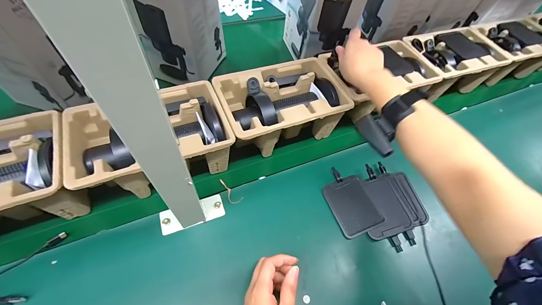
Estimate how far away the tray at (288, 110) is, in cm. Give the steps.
Edge pixels: (229, 125), (343, 88)
Physical size ≈ 23.9 cm
Size in the image = √((343 - 229)² + (125 - 88)²) = 120 px
Focal length ≈ 240 px
Depth = focal length × physical size / size in the image = 240 × 23.9 / 120 = 47.8 cm
